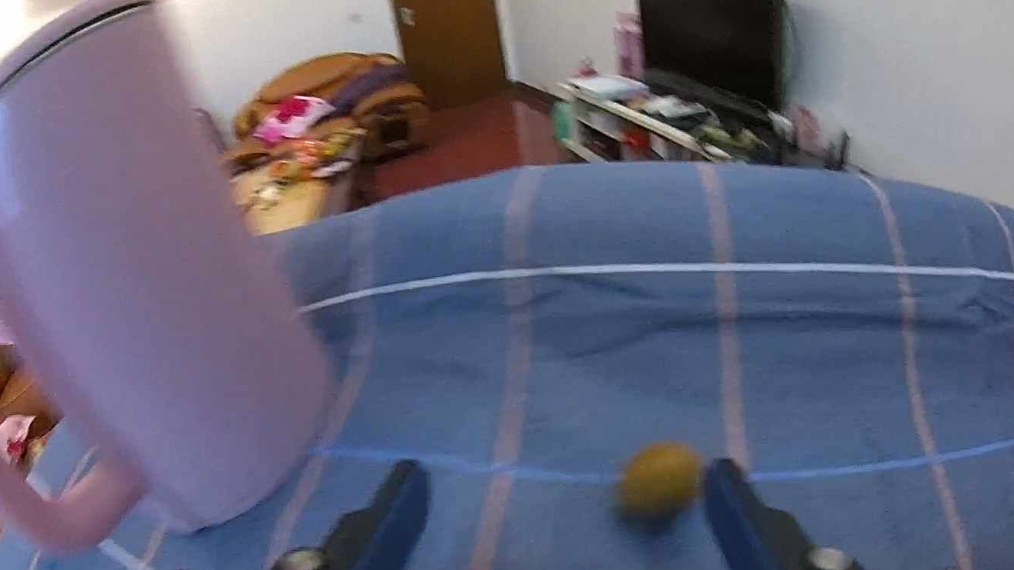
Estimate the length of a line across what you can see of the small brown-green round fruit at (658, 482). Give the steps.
True span ≈ 2.6 cm
Edge pixels: (654, 519), (663, 441)
Span in the image = √((663 − 654)² + (519 − 441)²) = 79 px
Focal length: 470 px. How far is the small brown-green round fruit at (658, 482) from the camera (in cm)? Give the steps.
Depth = focal length × true span / span in the image = 470 × 2.6 / 79 = 15.5 cm
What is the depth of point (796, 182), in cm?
19.5
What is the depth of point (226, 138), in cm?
284.1
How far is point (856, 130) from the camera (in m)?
1.08
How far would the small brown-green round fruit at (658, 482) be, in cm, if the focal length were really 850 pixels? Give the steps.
Depth = focal length × true span / span in the image = 850 × 2.6 / 79 = 28.0 cm
